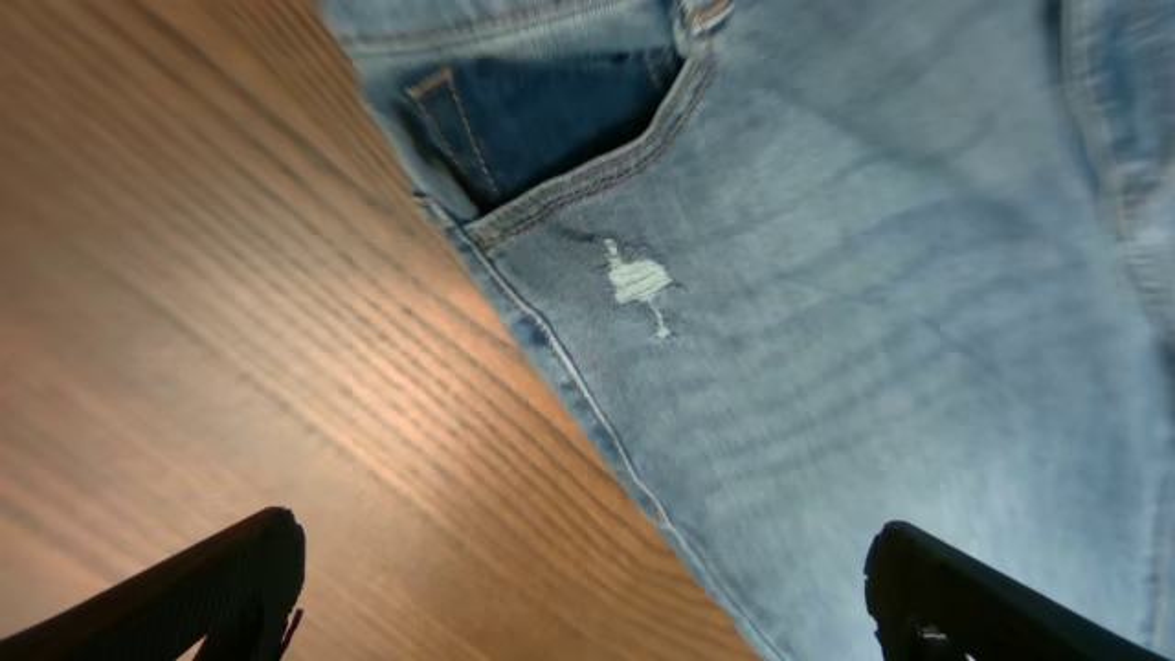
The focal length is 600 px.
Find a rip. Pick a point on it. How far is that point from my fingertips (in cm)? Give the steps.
Where the fingertips would meet: pixel (583, 543), depth ≈ 9.5 cm
Rip: pixel (637, 276), depth ≈ 19.6 cm
Ahead = object depth − fingertip depth = 19.6 − 9.5 = 10.1 cm
Right of the fingertips ≈ 1.7 cm
Down from the fingertips ≈ -5.2 cm
Distance = √(ahead² + right² + down²) = √(10.1² + 1.7² + (-5.2)²) = 11.5 cm
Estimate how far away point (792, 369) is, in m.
0.218
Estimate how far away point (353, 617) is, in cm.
25.4
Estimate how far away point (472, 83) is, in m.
0.166
